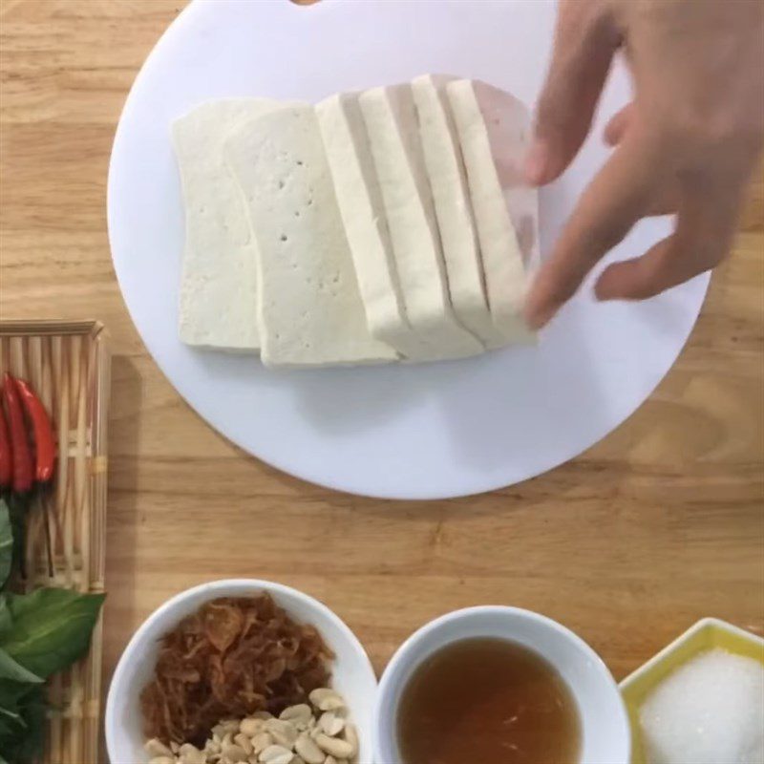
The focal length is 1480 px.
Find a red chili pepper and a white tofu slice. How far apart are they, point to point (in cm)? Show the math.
Red chili pepper: pixel (39, 432), depth ~ 58.6 cm
White tofu slice: pixel (454, 208), depth ~ 56.5 cm
Gap in the image plane ~ 18.5 cm
Depth gap = 58.6 - 56.5 = 2.1 cm
Straight-line distance = sqrt(gap in the image plane**2 + depth gap**2) = sqrt(18.5**2 + 2.1**2) = 18.6 cm
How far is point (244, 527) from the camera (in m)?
0.600
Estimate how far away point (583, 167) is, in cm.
59.8
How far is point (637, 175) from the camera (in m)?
0.444
